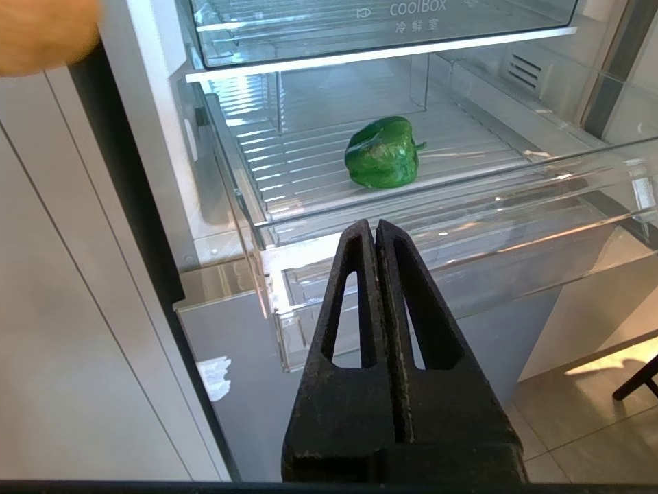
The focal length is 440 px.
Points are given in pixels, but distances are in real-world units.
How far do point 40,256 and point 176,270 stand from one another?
0.489ft

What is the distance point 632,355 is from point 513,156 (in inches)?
42.82

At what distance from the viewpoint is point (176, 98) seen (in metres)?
0.428

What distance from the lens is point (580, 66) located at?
0.565m

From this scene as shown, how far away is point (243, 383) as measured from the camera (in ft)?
2.018

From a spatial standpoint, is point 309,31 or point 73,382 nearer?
point 309,31

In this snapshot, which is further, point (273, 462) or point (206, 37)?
point (273, 462)

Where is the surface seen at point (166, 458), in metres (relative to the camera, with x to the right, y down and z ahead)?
(-0.302, 0.392, 0.827)

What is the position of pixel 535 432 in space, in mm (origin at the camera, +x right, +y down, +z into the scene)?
(548, 493, 1176)

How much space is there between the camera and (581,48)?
0.557 meters

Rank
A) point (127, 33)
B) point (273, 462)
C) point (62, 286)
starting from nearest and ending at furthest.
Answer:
point (127, 33) → point (62, 286) → point (273, 462)

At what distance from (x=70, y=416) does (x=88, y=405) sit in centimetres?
3.1

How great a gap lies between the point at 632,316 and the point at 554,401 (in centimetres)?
31.2

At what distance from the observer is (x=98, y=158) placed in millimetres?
452

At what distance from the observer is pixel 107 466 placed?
0.779 metres

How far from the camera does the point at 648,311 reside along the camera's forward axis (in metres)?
1.192

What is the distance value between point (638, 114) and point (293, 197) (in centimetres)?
41.4

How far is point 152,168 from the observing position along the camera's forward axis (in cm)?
45.7

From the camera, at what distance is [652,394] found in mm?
1256

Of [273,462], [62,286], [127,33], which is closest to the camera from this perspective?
[127,33]

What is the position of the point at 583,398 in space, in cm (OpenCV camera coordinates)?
(71.8, 42.7, 124.8)

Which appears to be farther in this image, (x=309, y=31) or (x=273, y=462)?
(x=273, y=462)

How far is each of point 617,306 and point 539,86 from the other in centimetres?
73.3
